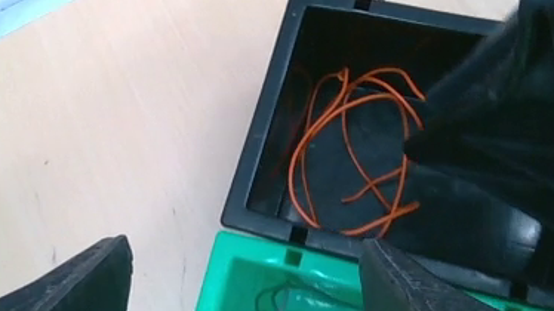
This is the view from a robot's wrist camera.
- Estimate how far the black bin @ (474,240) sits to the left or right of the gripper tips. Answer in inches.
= right 4.6
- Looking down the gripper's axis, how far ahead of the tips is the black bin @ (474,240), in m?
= 0.089
